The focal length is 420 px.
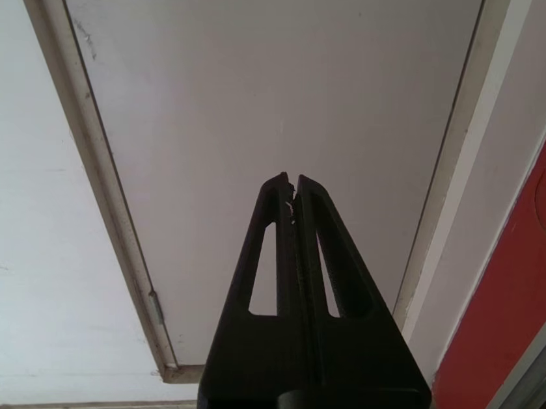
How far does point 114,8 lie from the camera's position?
1.656 feet

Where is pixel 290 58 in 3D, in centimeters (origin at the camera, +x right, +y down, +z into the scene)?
(2.2, -19.2, 55.9)

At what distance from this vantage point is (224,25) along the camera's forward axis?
526 mm

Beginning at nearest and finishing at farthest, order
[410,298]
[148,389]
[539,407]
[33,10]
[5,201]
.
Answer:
1. [33,10]
2. [5,201]
3. [539,407]
4. [410,298]
5. [148,389]

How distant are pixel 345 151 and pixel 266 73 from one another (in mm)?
176

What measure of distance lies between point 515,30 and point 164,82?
447 millimetres

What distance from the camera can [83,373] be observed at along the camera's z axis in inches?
39.28

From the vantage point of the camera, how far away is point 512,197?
2.230 ft

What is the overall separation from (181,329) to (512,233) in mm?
683

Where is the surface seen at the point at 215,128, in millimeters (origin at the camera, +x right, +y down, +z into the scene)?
(-86, -112, 618)

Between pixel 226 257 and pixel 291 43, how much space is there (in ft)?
1.345

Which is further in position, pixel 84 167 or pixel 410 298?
pixel 410 298

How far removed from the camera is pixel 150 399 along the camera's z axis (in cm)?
109.2

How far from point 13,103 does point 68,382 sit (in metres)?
0.767

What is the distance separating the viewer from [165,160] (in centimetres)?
64.9

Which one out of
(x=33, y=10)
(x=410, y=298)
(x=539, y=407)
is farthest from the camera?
(x=410, y=298)

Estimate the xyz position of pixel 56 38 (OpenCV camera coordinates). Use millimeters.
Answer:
(-273, -211, 521)

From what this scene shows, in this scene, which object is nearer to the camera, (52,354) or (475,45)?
(475,45)

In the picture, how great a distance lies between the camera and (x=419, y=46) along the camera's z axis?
1.834 ft

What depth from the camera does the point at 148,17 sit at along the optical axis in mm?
514

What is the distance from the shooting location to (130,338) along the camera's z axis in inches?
35.72

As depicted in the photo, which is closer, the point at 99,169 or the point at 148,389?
the point at 99,169

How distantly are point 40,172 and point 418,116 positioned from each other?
1.854ft
